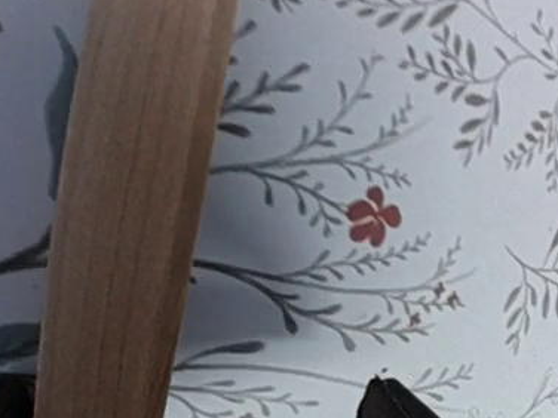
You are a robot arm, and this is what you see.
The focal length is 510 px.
The spot at pixel (x=80, y=396) lies at roughly 79 millimeters from the camera.
In the real scene, the spot at pixel (x=374, y=54) and the spot at pixel (x=425, y=212) are separated by 41 millimeters, point to point.
The estimated depth of the spot at pixel (x=290, y=42) from the camera is 102 millimeters.
The distance between the lens and the spot at pixel (x=462, y=231) is 131 millimeters.
The depth of the spot at pixel (x=488, y=11) is 122 millimeters.
The vector from the spot at pixel (x=488, y=11) to the spot at pixel (x=80, y=396) has a length of 132 millimeters.
The spot at pixel (x=374, y=54) lies at roughly 110 millimeters from the camera.
For the spot at pixel (x=534, y=313) versus the spot at pixel (x=425, y=212), the deeper object is the spot at pixel (x=534, y=313).
